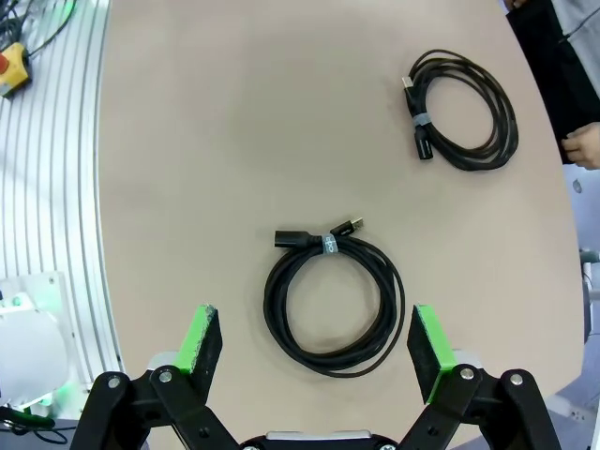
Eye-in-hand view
* **the spot at column 15, row 202 camera range (cm):** 43
* **the spot at column 194, row 110 camera range (cm):** 33
* **the spot at column 383, row 390 camera range (cm):** 32
* **the spot at column 191, row 30 camera range (cm):** 33
